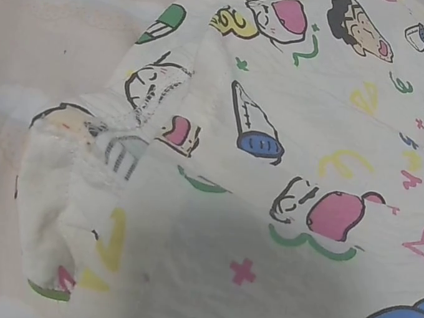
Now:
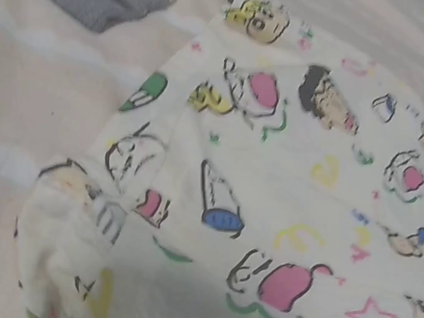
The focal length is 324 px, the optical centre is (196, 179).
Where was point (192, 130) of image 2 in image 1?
[219, 51]
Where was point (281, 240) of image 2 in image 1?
[326, 167]
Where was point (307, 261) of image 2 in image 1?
[356, 189]
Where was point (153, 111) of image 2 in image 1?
[173, 41]
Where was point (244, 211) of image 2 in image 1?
[283, 135]
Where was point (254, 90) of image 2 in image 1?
[280, 16]
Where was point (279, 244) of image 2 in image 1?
[324, 170]
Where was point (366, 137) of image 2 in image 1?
[402, 65]
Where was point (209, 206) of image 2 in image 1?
[245, 129]
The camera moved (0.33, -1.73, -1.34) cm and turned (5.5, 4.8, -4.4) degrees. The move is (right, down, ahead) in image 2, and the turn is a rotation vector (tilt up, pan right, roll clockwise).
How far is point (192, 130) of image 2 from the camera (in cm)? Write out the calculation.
In image 1: (219, 51)
Lens distortion: too large to triangulate
Depth by eye ~ 14.3 cm
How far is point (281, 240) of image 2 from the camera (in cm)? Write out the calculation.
In image 1: (326, 167)
Lens distortion: too large to triangulate
Depth by eye ~ 14.6 cm
